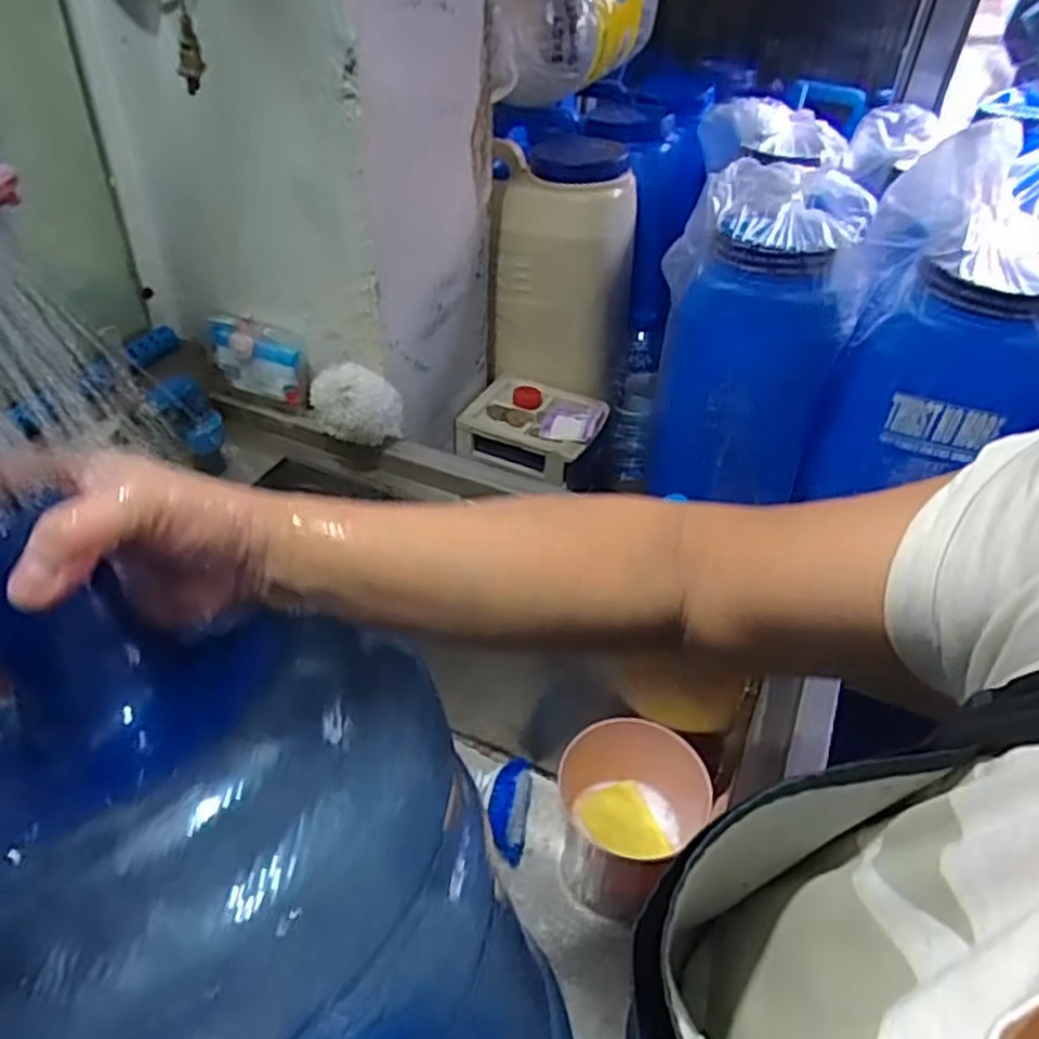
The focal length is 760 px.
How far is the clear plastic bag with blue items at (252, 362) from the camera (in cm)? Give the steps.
Edges: (208, 340), (308, 378)
True size ~ 11.1 cm
Size in pixels = sqrt((308 - 208)**2 + (378 - 340)**2) = 107 px
Depth = focal length * true size / size in pixels = 760 * 11.1 / 107 = 78.8 cm
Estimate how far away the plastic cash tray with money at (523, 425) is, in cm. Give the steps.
Edges: (466, 407), (591, 447)
True size ~ 17.2 cm
Size in pixels = sqrt((591 - 466)**2 + (447 - 407)**2) = 131 px
Depth = focal length * true size / size in pixels = 760 * 17.2 / 131 = 99.8 cm
